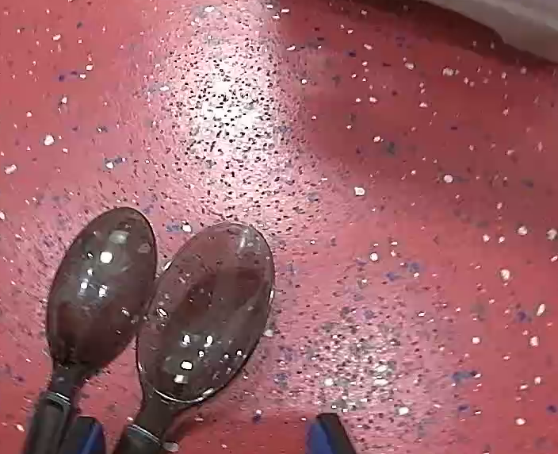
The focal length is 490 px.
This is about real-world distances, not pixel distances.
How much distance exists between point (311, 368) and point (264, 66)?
4.30 inches

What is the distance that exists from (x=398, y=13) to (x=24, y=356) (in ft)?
0.632

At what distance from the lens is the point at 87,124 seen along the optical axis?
167mm

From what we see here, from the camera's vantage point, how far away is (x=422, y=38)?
18.3 cm

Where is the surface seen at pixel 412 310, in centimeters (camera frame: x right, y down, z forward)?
(3.9, 2.3, 13.8)

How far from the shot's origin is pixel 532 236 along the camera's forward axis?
5.82 inches

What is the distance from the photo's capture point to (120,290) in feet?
0.417

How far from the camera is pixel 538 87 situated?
0.573 ft

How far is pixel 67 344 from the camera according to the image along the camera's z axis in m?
0.122

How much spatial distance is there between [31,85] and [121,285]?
10.8 centimetres

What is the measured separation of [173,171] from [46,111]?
0.063m

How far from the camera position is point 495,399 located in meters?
0.127

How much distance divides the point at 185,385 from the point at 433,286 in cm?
7.7

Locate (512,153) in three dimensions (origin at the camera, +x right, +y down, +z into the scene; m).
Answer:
(0.084, -0.029, 0.161)

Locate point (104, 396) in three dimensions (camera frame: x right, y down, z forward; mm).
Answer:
(-49, 47, 126)

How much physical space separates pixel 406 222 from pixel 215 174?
0.062 meters

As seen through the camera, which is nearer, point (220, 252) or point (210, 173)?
point (220, 252)

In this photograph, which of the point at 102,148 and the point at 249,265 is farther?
the point at 102,148

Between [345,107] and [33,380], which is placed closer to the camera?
[33,380]

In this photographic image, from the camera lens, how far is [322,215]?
150 mm

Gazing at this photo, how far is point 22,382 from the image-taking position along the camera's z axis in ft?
0.422
